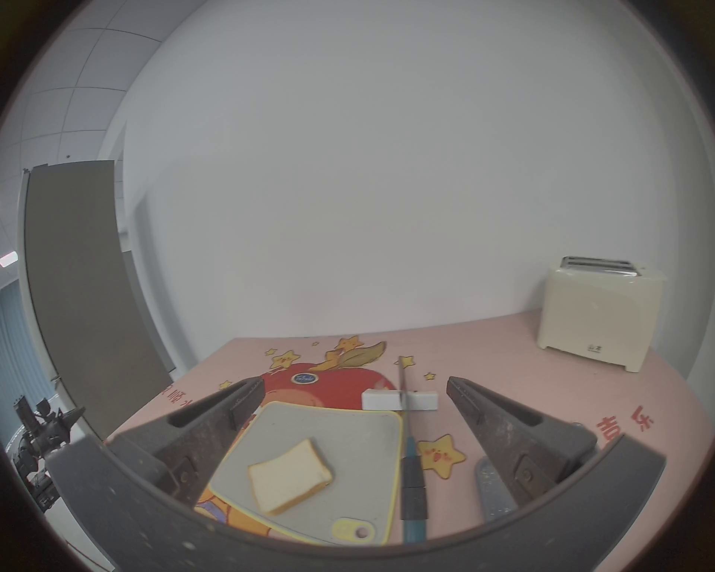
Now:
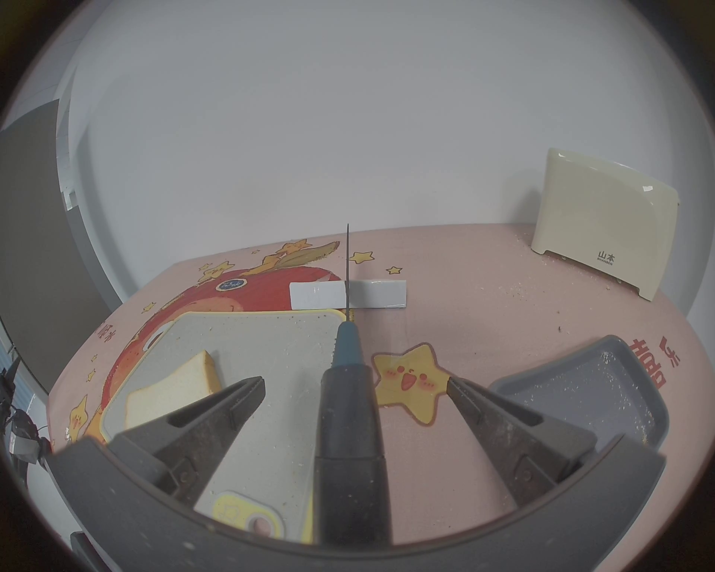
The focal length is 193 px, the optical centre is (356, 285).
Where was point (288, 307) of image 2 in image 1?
[360, 408]
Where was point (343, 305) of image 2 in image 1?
[397, 408]
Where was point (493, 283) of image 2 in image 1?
[499, 385]
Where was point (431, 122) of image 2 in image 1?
[454, 243]
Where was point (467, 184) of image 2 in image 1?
[485, 288]
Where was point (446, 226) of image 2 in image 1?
[469, 323]
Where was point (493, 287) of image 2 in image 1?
[498, 389]
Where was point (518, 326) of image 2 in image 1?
hidden
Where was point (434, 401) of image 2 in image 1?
[451, 466]
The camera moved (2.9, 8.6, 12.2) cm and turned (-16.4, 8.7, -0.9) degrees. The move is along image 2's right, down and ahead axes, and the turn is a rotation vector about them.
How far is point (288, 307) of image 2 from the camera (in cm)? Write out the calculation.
Match in image 1: (360, 408)
Lens distortion: too large to triangulate
Depth ≈ 20.7 cm
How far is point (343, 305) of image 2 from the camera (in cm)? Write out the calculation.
Match in image 1: (397, 408)
Lens distortion: too large to triangulate
Depth ≈ 18.5 cm
